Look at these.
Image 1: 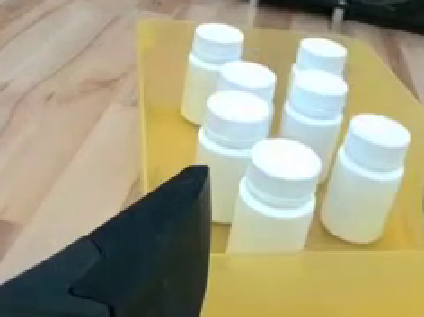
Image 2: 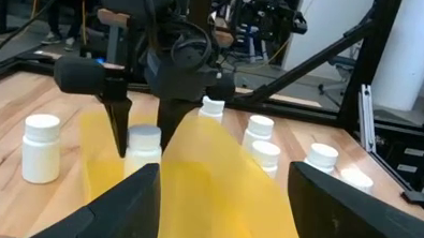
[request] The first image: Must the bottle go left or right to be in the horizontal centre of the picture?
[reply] left
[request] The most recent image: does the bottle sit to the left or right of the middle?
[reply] left
